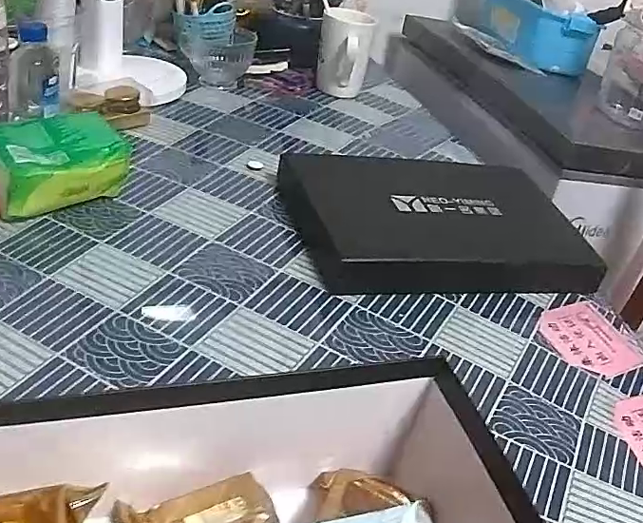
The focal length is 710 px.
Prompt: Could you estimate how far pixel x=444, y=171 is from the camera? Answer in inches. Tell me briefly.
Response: The depth at pixel x=444, y=171 is 32.4 inches.

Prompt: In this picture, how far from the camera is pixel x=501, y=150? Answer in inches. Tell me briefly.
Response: The distance between the lens and pixel x=501, y=150 is 43.6 inches.

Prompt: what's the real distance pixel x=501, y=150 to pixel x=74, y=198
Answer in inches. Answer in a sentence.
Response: The real-world distance between pixel x=501, y=150 and pixel x=74, y=198 is approximately 27.5 inches.

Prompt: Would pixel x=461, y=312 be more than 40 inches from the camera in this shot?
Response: no

